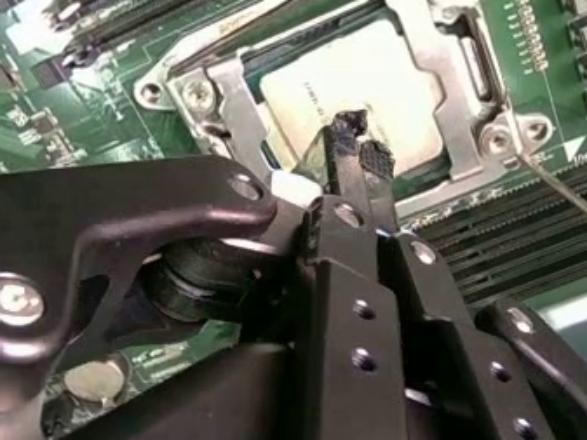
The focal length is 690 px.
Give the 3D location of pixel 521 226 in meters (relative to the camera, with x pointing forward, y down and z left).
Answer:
(0.210, 0.002, -0.070)

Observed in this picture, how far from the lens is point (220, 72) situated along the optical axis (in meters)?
0.18

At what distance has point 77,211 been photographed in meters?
0.09

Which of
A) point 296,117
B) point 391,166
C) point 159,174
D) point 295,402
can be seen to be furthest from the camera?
point 296,117

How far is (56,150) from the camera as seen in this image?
0.20 m

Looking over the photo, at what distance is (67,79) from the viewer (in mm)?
186

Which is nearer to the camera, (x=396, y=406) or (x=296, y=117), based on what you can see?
(x=396, y=406)

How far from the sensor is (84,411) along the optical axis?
243 mm

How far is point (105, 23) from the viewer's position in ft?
0.58

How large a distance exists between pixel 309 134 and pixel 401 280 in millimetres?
79

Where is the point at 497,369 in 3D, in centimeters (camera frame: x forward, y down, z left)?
(9.7, 2.1, -2.9)

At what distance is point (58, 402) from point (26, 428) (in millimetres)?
183

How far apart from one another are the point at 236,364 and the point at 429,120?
0.12 metres

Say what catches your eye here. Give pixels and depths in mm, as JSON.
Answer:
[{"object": "cpu cover", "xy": [445, 80], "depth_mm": 180}]

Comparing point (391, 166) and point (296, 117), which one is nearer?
point (391, 166)

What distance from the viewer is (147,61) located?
18.4 centimetres

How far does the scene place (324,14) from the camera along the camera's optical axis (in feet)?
0.56

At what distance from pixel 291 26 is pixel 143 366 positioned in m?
0.13
